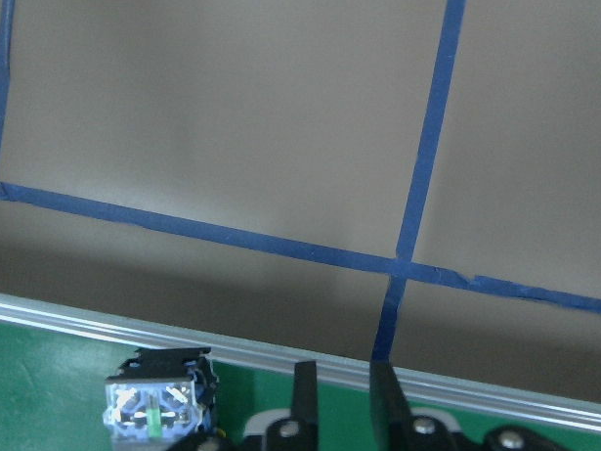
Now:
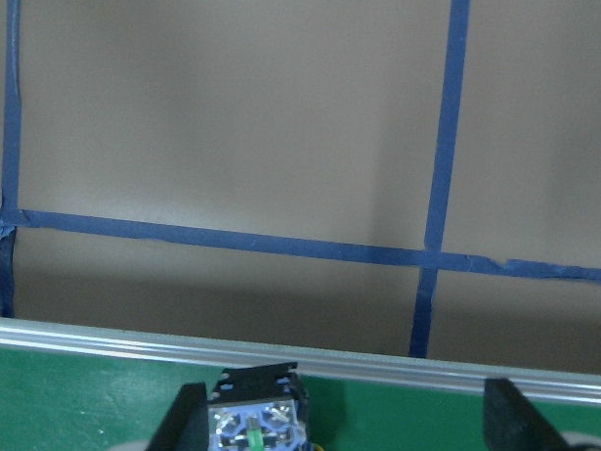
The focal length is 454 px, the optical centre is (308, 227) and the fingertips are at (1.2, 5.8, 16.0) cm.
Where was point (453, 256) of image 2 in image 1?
[423, 268]
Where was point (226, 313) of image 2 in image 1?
[193, 303]
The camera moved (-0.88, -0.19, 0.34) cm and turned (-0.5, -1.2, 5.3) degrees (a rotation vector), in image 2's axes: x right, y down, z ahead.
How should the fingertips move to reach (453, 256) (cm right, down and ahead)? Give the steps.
Match in image 1: (423, 268)
Lens distortion: small
Corrected for the turn = (423, 268) rotated by (0.5, 1.2, -5.3) degrees = (436, 253)
Disparity in x = 436 - 453 = -17 px
Pixels from centre = 436 - 308 = 128 px
Depth = (focal length * move right - pixels from centre * move ahead) / disparity = (454 * (-0.88) - 128 * 0.34) / (-17) = (-399.52 - 43.52) / (-17) = -443.04 / (-17) = 26.1 cm
Right of the camera = (x - centre x) * depth / focal length = (453 - 308) * 26.1 / 454 = 8.3 cm
Down from the camera = (y - centre y) * depth / focal length = (256 - 227) * 26.1 / 454 = 1.7 cm
From the fingertips = (right, down, depth) - fingertips = (8.3, 1.7, 26.1) - (1.2, 5.8, 16.0) = (7.1, -4.1, 10.1) cm
Between the fingers? no
